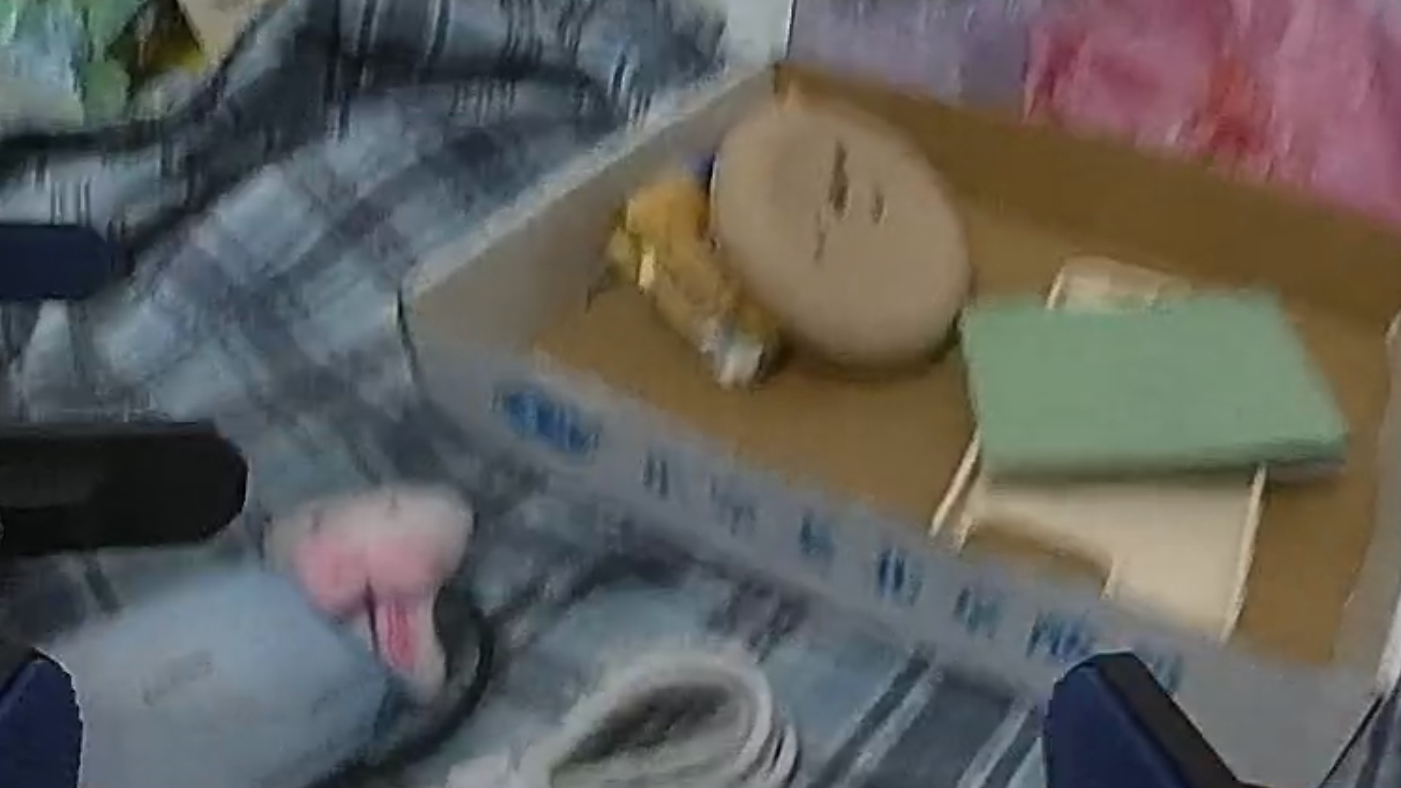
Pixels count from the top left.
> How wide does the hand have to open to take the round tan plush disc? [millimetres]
82 millimeters.
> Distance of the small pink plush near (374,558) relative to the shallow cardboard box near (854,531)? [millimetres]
98 millimeters.
